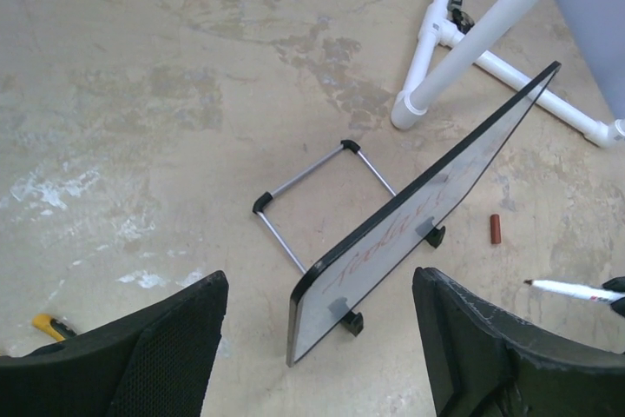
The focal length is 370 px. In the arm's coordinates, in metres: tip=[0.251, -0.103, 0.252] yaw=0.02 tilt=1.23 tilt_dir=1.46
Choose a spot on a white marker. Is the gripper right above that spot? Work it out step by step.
White marker: at (580, 291)
Going straight down, the gripper lands at: (306, 285)
Offset right in the image ≈ 0.197 m
Offset up in the image ≈ 0.010 m
Image right, in the arm's axes = (cos(yaw), sin(yaw)) = (cos(0.02), sin(0.02)) = (1.000, 0.020)
Image up, in the arm's axes = (-sin(yaw), cos(yaw)) = (-0.020, 1.000)
Move = offset right × image right + offset up × image up = 0.197 × (1.000, 0.020) + 0.010 × (-0.020, 1.000) = (0.197, 0.014) m
Goal = tip + move = (0.251, -0.103) + (0.197, 0.014) = (0.448, -0.089) m
Distance to move = √(0.197² + 0.014²) = 0.197 m
Lined up (within 0.02 m)? 0.197 ≥ 0.02, so no
